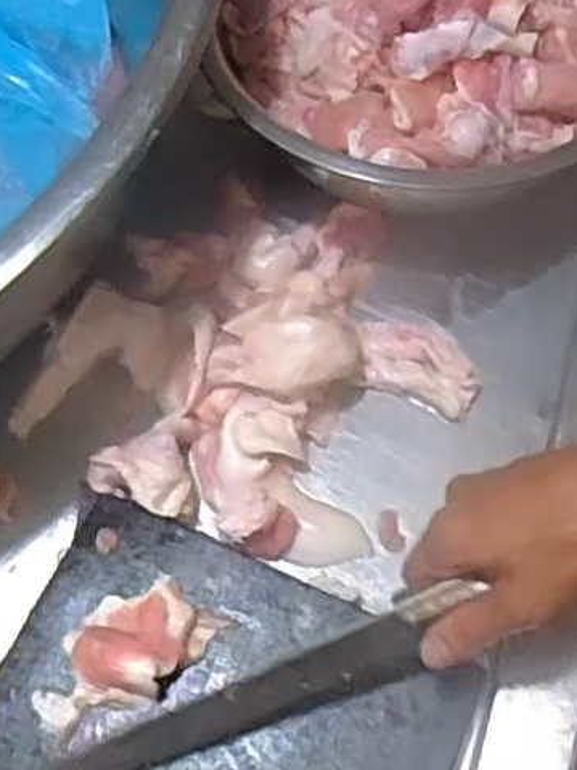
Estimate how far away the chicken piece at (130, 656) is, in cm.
53.8
